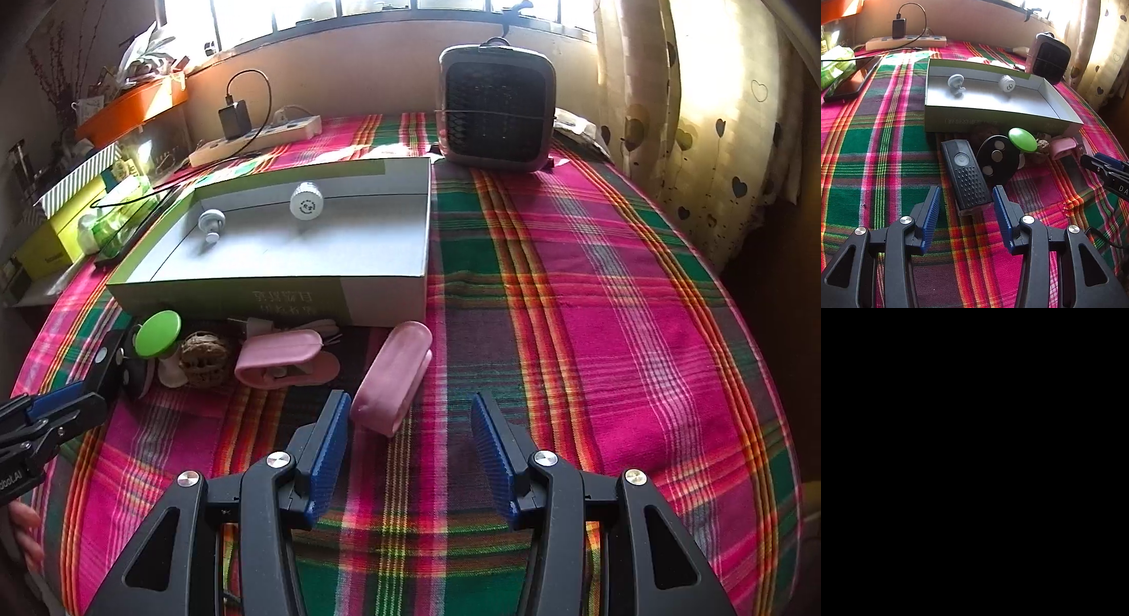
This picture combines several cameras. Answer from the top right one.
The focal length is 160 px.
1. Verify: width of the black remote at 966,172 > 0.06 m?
No.
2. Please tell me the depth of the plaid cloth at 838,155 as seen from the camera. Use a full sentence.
The camera sees the plaid cloth at 838,155 at a depth of 0.128 m.
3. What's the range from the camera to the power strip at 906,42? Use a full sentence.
The camera sees the power strip at 906,42 at a depth of 0.356 m.
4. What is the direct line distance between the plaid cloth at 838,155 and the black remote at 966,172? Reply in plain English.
Straight-line distance, the plaid cloth at 838,155 to the black remote at 966,172: 0.138 m.
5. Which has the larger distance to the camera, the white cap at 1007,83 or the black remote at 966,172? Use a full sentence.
As for the white cap at 1007,83 and the black remote at 966,172, the farther away is the white cap.
